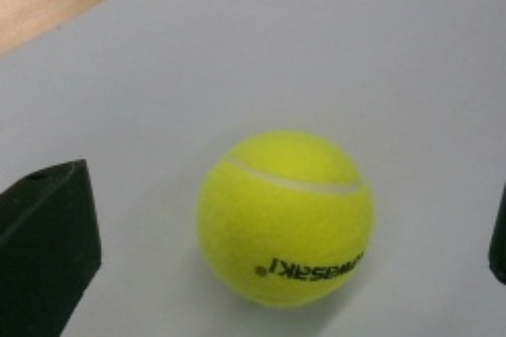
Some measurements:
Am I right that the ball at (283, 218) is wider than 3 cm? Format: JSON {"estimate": true}
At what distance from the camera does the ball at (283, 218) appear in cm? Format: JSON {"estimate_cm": 14.3}
